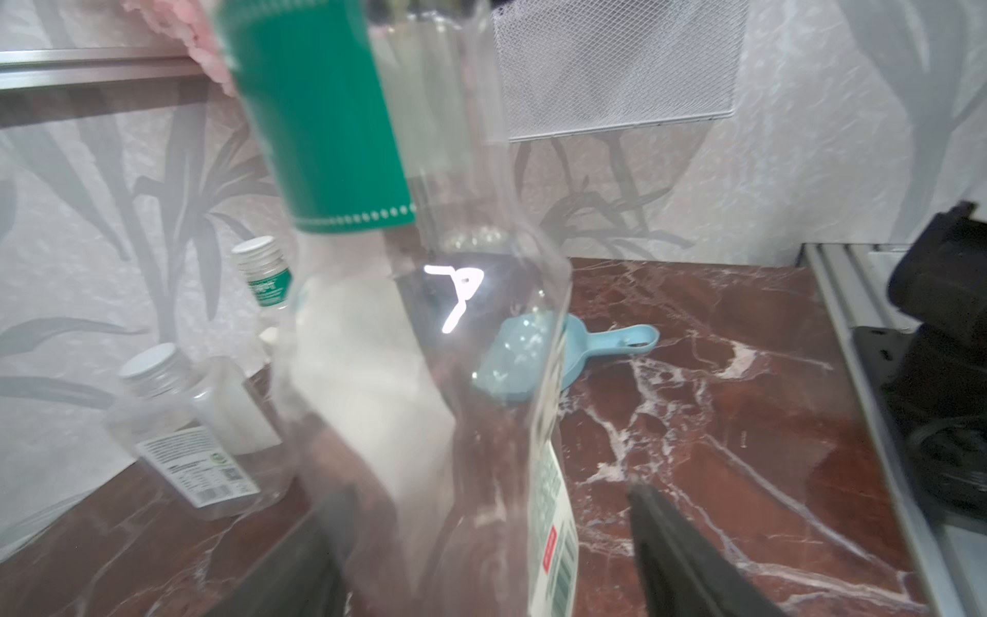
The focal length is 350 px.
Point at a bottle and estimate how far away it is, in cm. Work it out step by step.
Pixel: (190, 422)
Opposite edges: (130, 359), (278, 500)
Span in pixels = sqrt((278 - 130)^2 + (500 - 359)^2) = 204 px
Actual span ≈ 16.9 cm
Depth = focal length * actual span / span in pixels = 350 * 16.9 / 204 = 29.0 cm
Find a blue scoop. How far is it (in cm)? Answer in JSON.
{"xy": [635, 339], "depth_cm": 38.4}
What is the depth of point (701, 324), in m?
0.433
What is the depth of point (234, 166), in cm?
52.7
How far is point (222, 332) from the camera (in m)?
0.532
